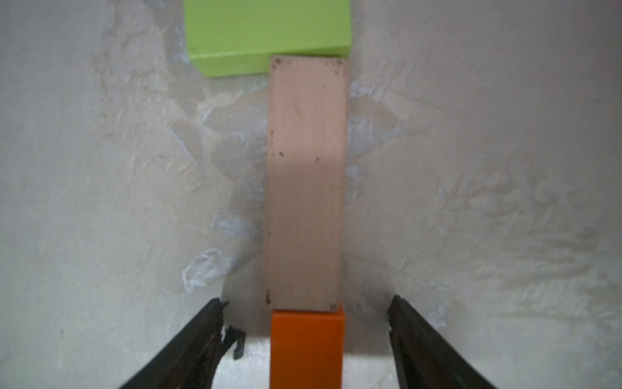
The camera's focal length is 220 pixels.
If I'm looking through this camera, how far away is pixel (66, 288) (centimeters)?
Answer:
10
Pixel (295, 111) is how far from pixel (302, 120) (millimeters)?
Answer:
4
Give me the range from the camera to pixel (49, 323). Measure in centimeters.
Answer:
10
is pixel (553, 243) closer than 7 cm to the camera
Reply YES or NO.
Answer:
NO
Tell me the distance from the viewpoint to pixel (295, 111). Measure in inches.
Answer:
3
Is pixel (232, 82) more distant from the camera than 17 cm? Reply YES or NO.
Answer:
NO
